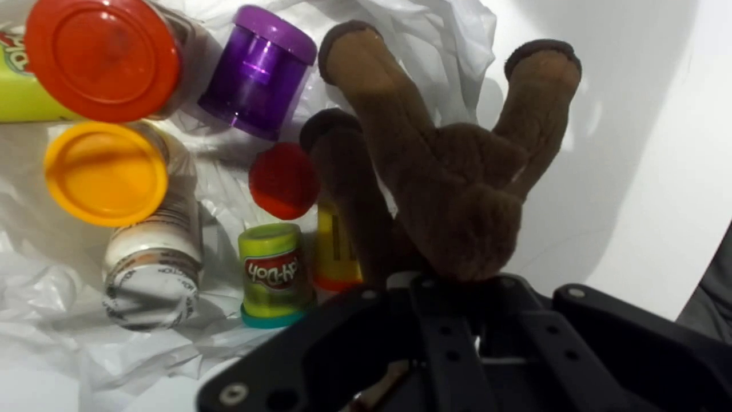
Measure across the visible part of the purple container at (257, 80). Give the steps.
True span ≈ 4.6 cm
Opposite edges: (221, 56), (301, 91)
Apparent span = √((301 - 221)² + (91 - 56)²) = 87 px
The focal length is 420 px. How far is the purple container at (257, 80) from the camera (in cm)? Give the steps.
Depth = focal length × true span / apparent span = 420 × 4.6 / 87 = 22.2 cm
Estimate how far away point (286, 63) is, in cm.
21.7
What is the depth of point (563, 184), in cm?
34.6
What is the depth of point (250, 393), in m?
0.08
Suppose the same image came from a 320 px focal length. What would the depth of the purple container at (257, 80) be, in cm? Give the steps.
Depth = focal length × true span / apparent span = 320 × 4.6 / 87 = 16.9 cm
